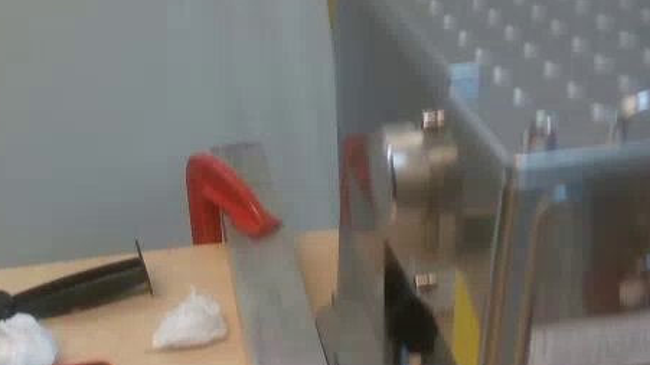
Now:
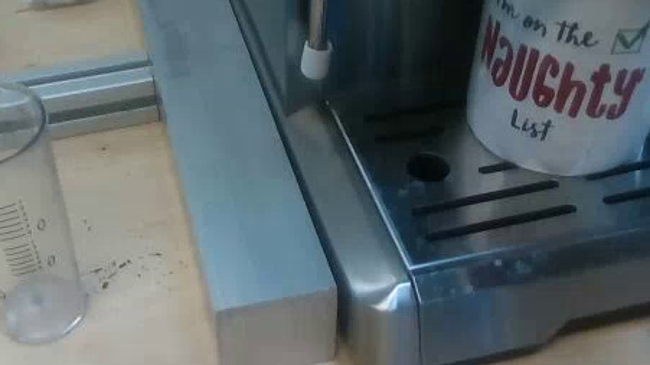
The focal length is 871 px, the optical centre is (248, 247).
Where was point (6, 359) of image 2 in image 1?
out of view
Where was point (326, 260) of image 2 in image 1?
out of view
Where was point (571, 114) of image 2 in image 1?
out of view
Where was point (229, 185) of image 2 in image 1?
out of view
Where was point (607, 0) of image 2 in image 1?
out of view
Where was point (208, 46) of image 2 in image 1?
out of view
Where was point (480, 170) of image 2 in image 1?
out of view
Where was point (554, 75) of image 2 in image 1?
out of view
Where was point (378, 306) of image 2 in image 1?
out of view
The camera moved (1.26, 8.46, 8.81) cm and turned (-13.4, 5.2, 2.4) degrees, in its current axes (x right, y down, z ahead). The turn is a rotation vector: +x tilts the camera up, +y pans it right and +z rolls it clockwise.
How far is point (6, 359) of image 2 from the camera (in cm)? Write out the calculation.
Match in image 1: out of view, so can't triangulate
Estimated depth ≈ 39.8 cm
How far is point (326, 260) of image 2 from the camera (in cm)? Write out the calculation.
Match in image 1: out of view, so can't triangulate
Estimated depth ≈ 36.3 cm
